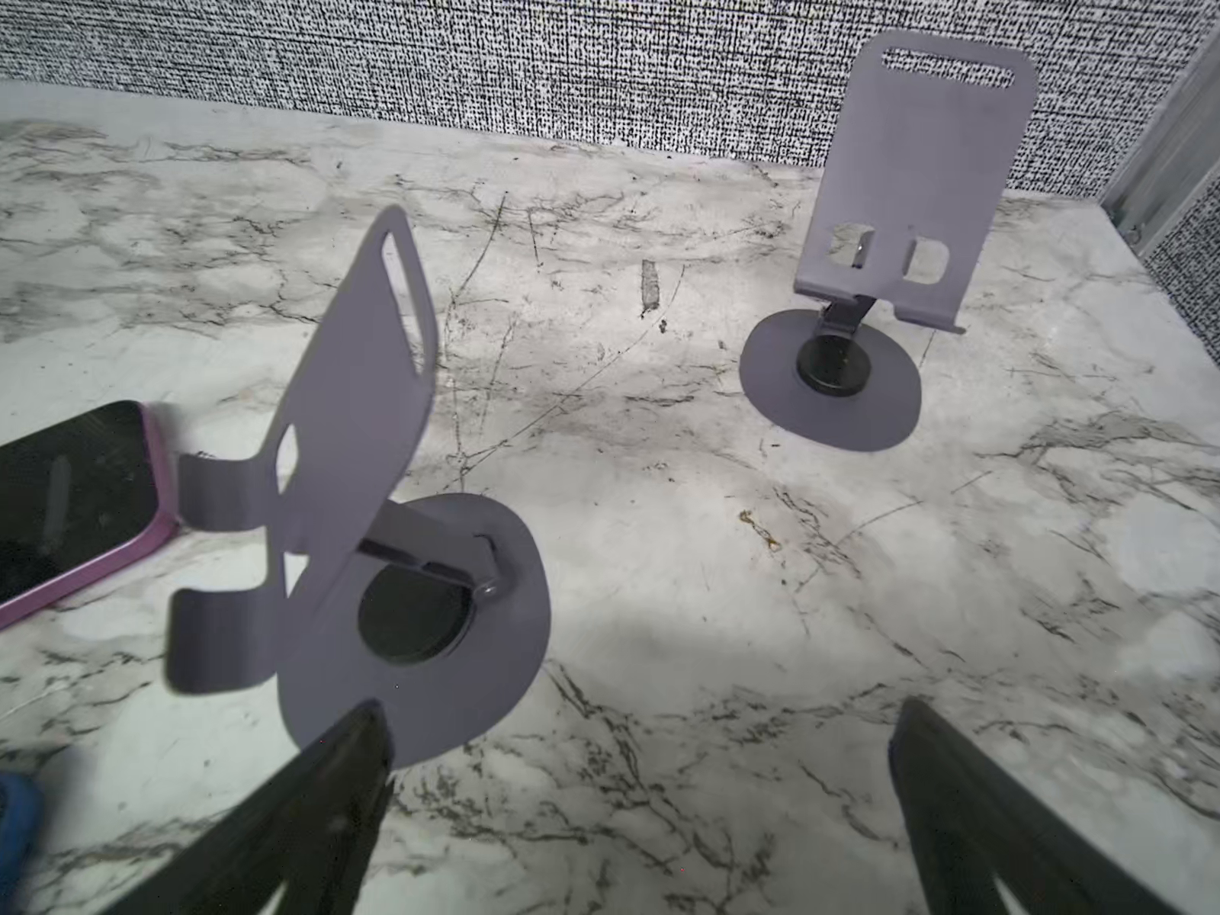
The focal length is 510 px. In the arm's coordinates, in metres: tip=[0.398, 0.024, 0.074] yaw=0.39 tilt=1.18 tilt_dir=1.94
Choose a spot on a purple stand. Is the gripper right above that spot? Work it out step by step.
Purple stand: pixel (362, 443)
Going straight down, the gripper lands at: (640, 795)
Gap right in the picture: about -0.053 m
Gap up in the picture: about 0.035 m
Picture right, in the arm's axes = (cos(yaw), sin(yaw)) = (cos(0.39), sin(0.39)) = (0.925, 0.380)
Picture up, in the arm's axes = (-sin(yaw), cos(yaw)) = (-0.380, 0.925)
Move = gap right * picture right + gap up * picture up = -0.053 * (0.925, 0.380) + 0.035 * (-0.380, 0.925) = (-0.062, 0.012) m
New position = tip + move = (0.398, 0.024) + (-0.062, 0.012) = (0.336, 0.036) m
Length of the move = sqrt((-0.062)^2 + 0.012^2) = 0.063 m
Lined up (within 0.02 m)? 0.063 >= 0.02, so no
